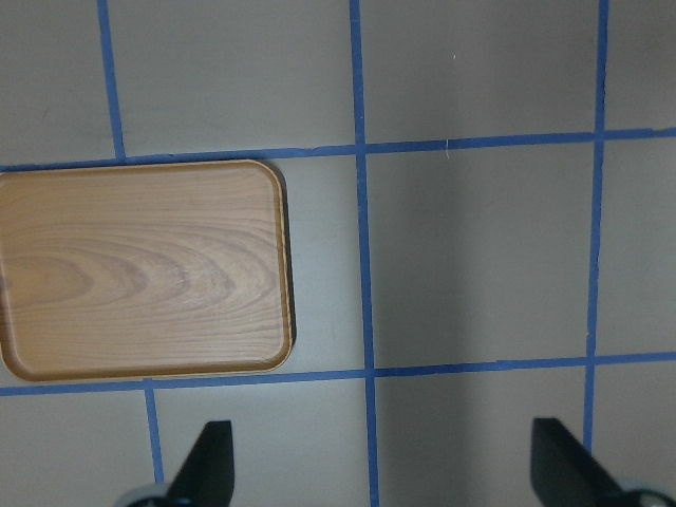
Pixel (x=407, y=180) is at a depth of 0.501m.
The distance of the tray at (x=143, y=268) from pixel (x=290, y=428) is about 0.237m.
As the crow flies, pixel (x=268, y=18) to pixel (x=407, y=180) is 0.208m.
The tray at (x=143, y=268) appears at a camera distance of 0.513m.
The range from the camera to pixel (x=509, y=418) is 0.545m.
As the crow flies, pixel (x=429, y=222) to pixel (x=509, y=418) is 0.240m.
